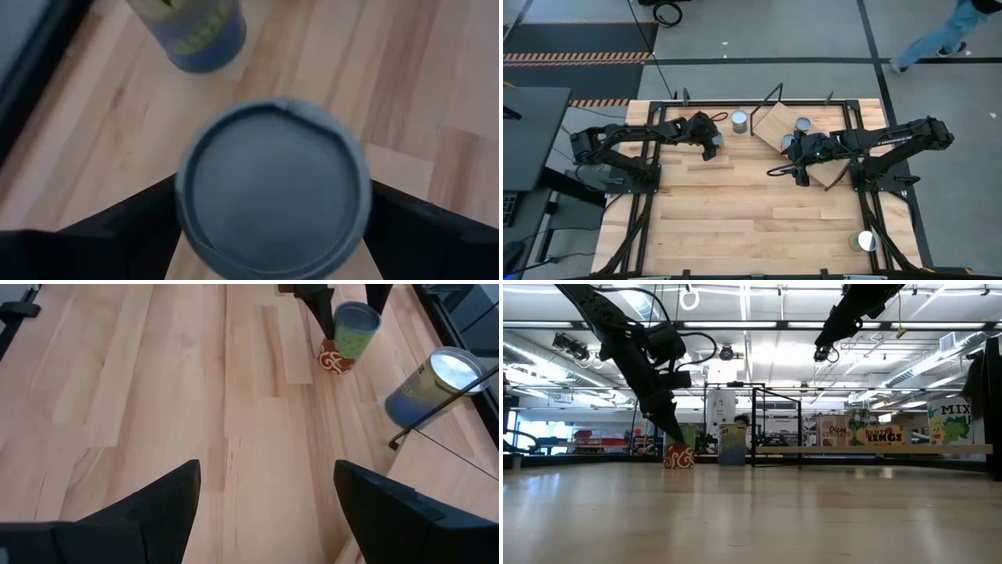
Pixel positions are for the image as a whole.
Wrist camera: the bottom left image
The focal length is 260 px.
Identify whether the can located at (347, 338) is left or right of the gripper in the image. right
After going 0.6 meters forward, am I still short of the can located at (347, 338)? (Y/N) N
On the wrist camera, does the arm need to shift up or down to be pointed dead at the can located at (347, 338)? up
